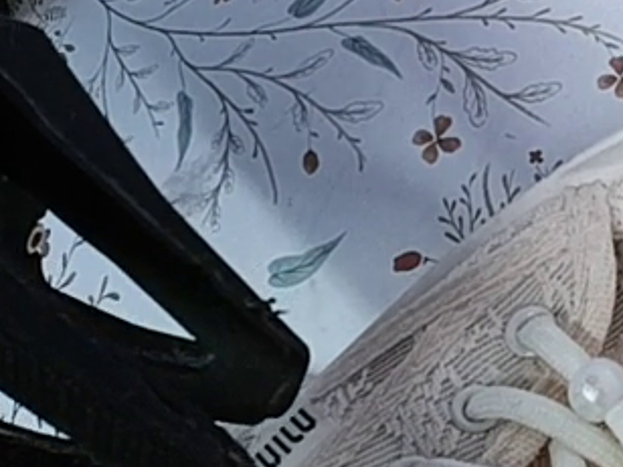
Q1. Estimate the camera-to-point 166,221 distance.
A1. 10.0 cm

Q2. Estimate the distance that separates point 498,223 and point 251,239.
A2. 10.4 cm

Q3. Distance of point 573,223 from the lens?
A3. 11.2 cm

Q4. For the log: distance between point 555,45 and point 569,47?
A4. 0.4 cm

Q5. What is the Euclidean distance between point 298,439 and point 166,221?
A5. 4.5 cm

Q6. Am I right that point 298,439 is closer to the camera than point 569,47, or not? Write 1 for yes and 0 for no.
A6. 1

